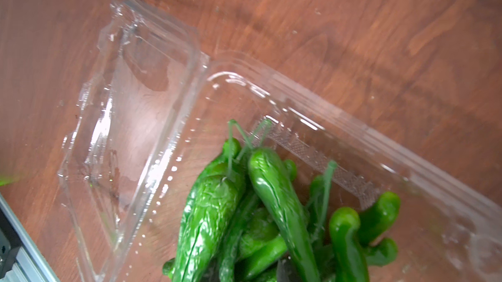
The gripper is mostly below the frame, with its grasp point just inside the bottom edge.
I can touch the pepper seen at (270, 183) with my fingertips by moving 7 mm to the right, 31 mm up and 22 mm forward.
